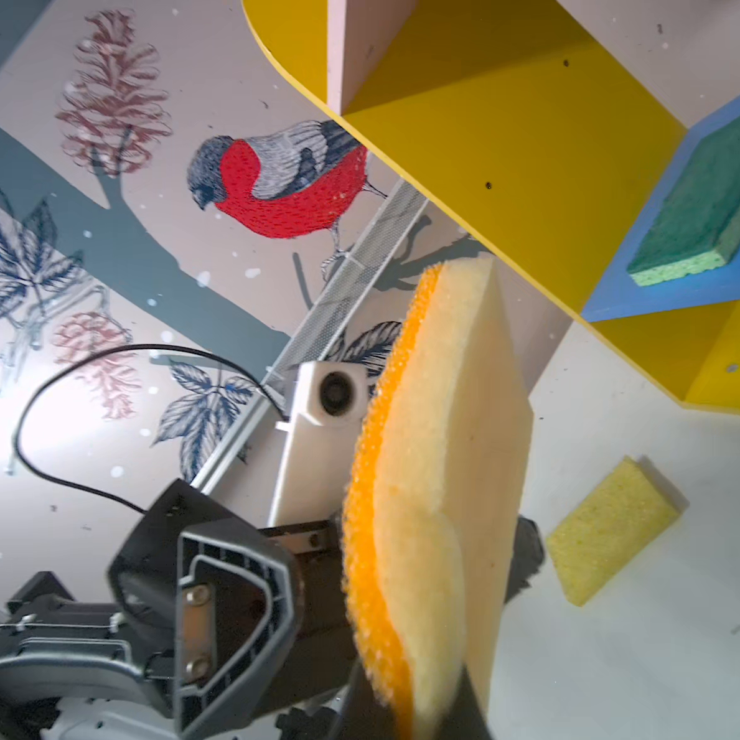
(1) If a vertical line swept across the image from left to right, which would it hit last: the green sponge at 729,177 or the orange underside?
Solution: the green sponge
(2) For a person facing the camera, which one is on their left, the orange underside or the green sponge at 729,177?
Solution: the green sponge
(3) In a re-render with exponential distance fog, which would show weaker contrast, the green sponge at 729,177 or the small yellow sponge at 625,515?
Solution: the small yellow sponge
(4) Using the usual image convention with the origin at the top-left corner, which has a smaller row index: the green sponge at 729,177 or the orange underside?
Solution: the green sponge
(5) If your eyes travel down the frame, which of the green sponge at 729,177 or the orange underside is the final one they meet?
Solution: the orange underside
